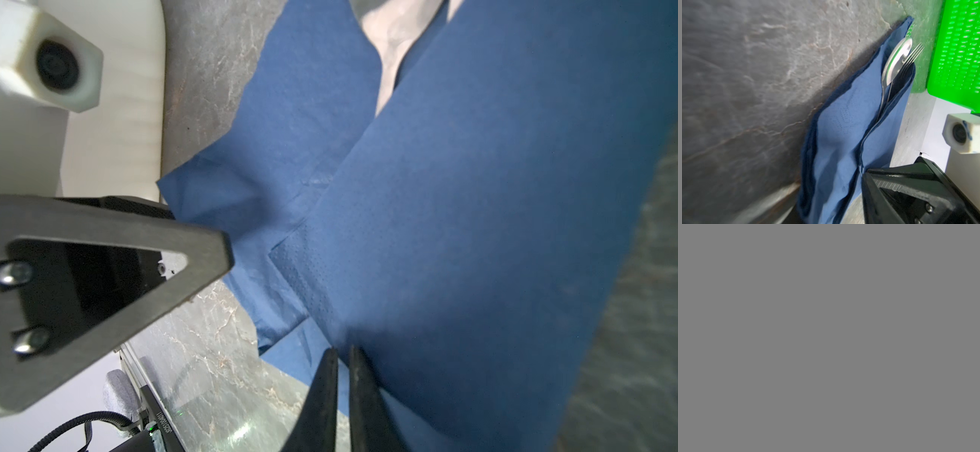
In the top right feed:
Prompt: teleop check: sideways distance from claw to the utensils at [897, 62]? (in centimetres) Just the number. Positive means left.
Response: -5.8

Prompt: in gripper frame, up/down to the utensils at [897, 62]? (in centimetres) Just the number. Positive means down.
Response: -7.2

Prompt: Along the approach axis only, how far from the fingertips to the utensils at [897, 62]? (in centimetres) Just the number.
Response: 6.5

